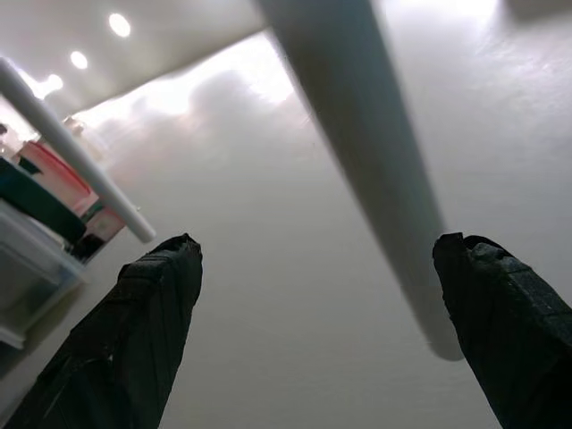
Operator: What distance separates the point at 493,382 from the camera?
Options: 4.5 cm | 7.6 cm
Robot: 7.6 cm
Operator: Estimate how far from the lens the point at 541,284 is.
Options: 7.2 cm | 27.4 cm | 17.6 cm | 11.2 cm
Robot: 7.2 cm
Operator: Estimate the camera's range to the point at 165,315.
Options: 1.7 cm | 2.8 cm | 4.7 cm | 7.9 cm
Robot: 7.9 cm
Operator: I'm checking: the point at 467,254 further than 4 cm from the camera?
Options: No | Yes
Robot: Yes
